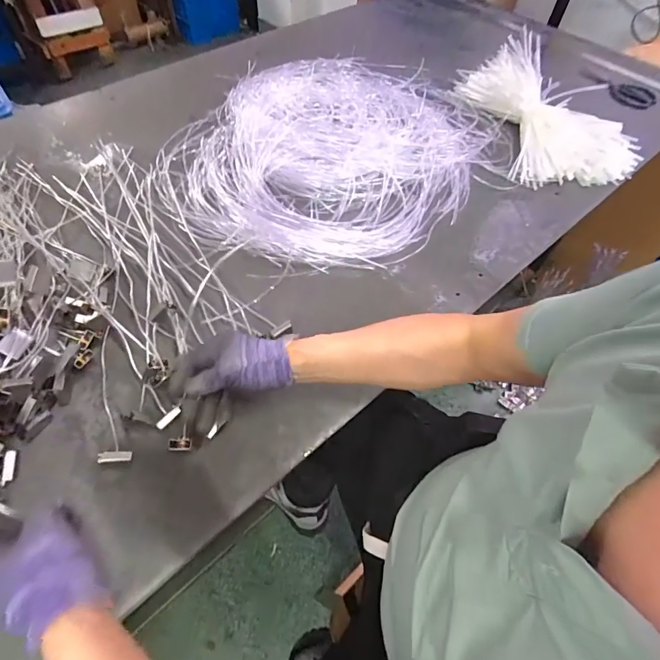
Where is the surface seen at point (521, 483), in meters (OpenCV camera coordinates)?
(0.120, 0.094, 0.272)

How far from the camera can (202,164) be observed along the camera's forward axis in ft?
2.43

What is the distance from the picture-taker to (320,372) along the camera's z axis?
45.1cm

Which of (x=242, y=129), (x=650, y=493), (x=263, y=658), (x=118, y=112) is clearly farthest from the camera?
(x=263, y=658)

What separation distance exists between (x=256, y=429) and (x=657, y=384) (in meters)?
0.42

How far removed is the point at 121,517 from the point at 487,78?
3.570ft

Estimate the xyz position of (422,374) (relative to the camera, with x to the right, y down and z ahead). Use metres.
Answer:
(0.099, 0.044, 0.448)

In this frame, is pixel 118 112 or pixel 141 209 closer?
pixel 141 209

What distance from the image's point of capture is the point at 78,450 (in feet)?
1.66

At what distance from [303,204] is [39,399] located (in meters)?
0.51

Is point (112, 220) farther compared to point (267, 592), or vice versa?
point (267, 592)

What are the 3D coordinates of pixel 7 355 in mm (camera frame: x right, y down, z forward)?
(-355, 25, 429)

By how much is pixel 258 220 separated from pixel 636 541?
600 millimetres

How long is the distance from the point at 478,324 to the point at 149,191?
0.63 m

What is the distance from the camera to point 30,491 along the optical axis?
0.48 m

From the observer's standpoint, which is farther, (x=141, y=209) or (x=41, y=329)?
(x=141, y=209)

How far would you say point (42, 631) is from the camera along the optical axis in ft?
0.97

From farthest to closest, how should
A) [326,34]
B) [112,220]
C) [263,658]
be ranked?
1. [326,34]
2. [263,658]
3. [112,220]

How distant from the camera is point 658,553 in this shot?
17.6 centimetres

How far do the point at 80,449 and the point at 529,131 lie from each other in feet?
3.25

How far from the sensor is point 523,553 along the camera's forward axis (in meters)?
0.25

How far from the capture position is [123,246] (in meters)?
0.63

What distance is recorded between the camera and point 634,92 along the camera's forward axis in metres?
0.96
